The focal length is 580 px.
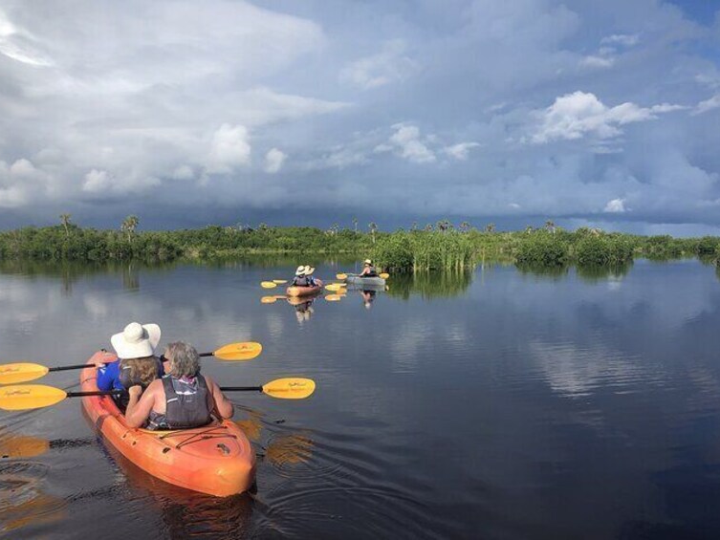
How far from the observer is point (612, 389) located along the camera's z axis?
37.0ft

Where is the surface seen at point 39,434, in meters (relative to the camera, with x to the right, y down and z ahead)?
(-4.67, 2.40, 8.43)

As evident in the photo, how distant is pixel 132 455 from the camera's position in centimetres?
701

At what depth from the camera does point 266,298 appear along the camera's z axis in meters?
24.2

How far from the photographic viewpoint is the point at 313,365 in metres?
13.1

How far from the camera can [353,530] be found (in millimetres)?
5855

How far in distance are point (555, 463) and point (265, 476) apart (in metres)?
3.75

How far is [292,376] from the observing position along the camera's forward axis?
12.2 meters

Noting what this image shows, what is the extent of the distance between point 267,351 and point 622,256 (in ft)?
177

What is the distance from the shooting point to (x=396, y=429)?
883cm

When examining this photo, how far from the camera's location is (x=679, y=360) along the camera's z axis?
549 inches

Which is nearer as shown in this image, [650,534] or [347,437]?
[650,534]

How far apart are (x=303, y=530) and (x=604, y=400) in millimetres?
6787

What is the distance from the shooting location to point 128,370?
769cm

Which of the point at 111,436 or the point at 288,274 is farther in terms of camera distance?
the point at 288,274

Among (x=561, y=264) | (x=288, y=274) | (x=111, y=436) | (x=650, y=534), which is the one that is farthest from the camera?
(x=561, y=264)

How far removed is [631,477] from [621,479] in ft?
0.55

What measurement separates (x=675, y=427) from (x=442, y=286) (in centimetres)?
2264

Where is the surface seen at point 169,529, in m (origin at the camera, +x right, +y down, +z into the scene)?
(-1.92, 2.62, 5.86)

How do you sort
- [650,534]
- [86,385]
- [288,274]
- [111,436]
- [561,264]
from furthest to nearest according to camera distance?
1. [561,264]
2. [288,274]
3. [86,385]
4. [111,436]
5. [650,534]

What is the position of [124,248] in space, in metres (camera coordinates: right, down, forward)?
(-31.80, -2.83, 78.38)

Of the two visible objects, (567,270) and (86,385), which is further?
(567,270)

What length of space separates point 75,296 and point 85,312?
612 cm
